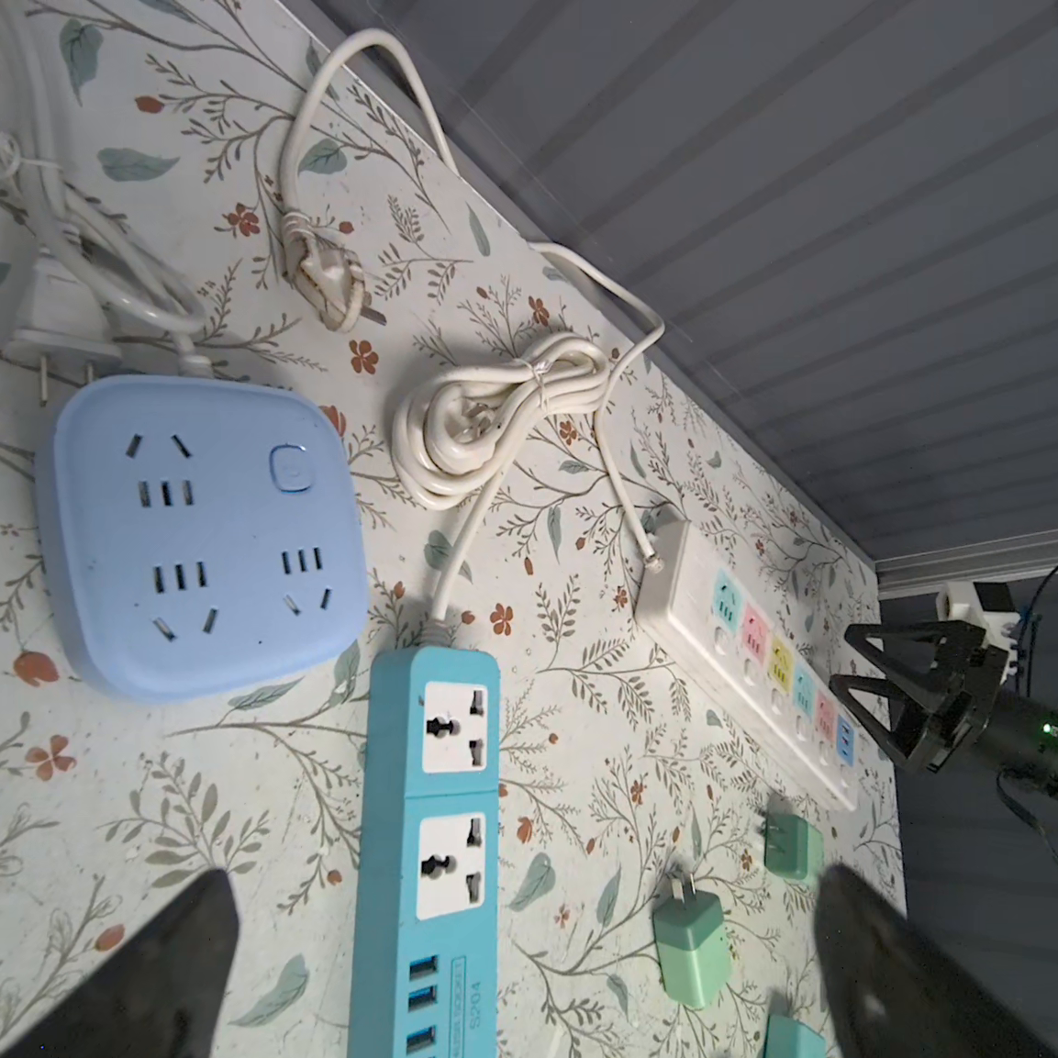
<question>If pixel size alone were used to judge real size, would that method underestimate or overestimate the teal power strip seen at (422, 1038) relative to the green plug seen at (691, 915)?</question>
<answer>overestimate</answer>
<question>Where should a text box go to avoid covering the white power strip seen at (697, 613), left or right?</question>
<answer>left</answer>
<question>Turn this photo 90° to the right: does the teal power strip seen at (422, 1038) end up below or above the white power strip seen at (697, 613)?</question>
<answer>above</answer>
<question>Does nudging the teal power strip seen at (422, 1038) on its left side, as the camera sees it, move it farther or closer, relative to the green plug?</question>
<answer>closer</answer>
<question>Which side edge of the image, left or right, would the green plug reach first if pushed sideways along the shortest route out?</question>
<answer>right</answer>
